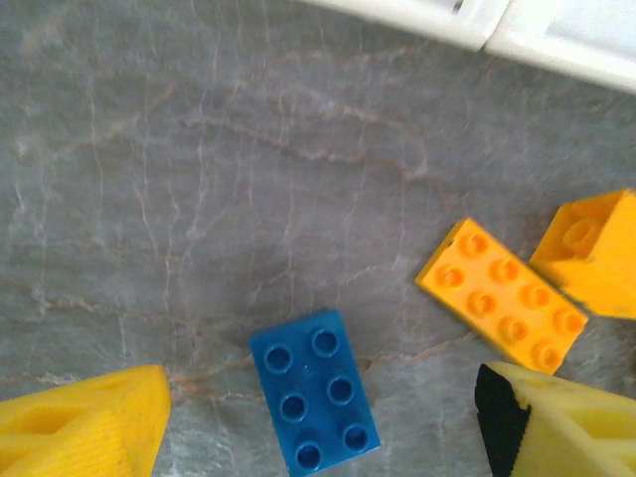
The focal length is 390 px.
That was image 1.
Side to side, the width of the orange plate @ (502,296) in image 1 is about 33mm.
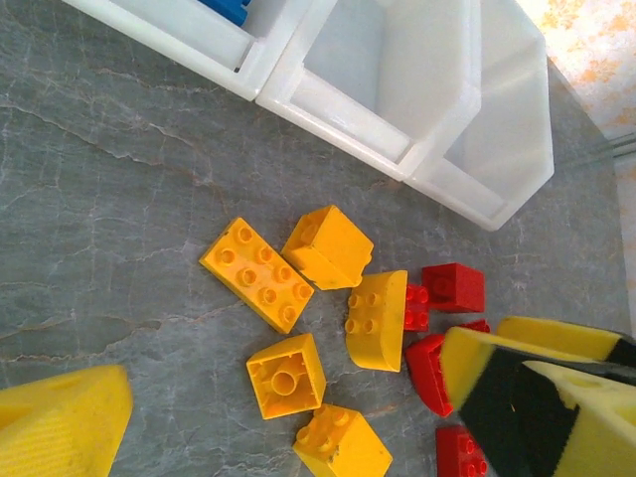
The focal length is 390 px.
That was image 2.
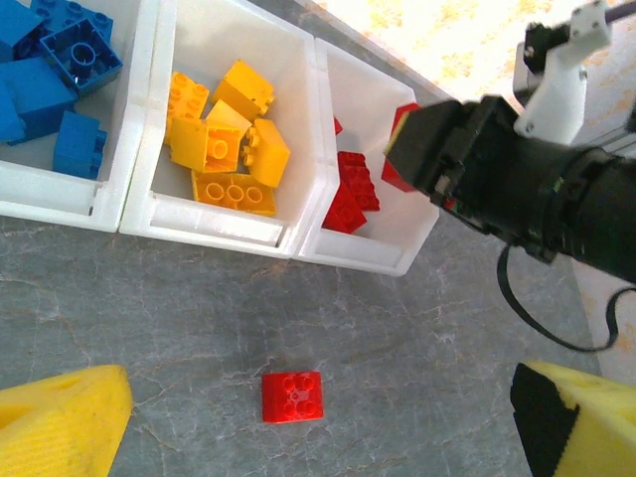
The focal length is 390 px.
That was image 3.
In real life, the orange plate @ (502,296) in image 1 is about 65mm long.
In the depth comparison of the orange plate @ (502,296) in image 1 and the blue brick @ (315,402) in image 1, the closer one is the blue brick.
